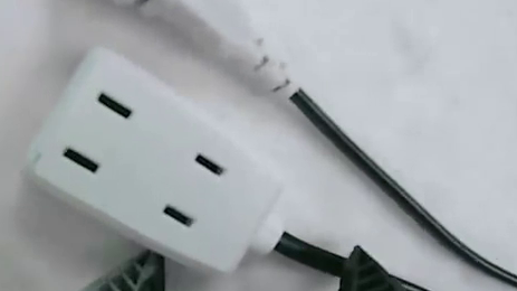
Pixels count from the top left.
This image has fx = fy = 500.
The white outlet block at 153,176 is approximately 1.1in in width.
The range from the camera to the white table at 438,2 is 4.8in.
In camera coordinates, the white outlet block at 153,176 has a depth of 3.8in.
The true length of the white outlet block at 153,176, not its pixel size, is 2.2in.
